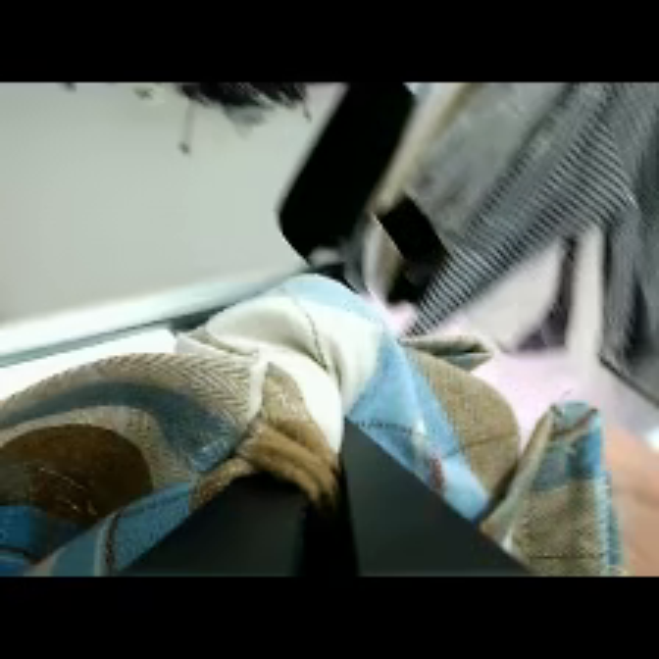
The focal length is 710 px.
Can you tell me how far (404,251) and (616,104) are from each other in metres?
0.40

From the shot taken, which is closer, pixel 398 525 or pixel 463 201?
pixel 398 525

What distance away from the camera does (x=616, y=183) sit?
3.363 feet

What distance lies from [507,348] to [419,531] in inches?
44.43

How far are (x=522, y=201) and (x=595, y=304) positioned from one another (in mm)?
250

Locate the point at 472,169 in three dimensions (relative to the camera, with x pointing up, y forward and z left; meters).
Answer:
(0.262, 1.078, -0.251)

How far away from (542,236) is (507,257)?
0.204 ft

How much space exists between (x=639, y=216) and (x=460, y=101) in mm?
322

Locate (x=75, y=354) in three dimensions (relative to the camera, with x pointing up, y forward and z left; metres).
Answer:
(-0.020, 1.003, 0.331)

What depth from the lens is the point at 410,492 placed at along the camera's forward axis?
0.14 m

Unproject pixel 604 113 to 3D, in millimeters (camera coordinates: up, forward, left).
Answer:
(311, 963, -404)

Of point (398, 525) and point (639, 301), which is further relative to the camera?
point (639, 301)

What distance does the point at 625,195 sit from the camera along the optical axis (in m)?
1.04

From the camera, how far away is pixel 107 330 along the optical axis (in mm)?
1049

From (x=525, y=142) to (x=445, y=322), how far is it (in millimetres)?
342

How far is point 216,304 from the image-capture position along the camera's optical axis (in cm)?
114.7

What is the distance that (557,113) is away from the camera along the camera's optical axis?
977 millimetres

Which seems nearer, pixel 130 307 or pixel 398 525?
pixel 398 525

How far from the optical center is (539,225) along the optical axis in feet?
3.54

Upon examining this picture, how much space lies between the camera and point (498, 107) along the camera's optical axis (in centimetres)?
102.5

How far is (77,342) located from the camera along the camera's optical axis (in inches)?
40.28
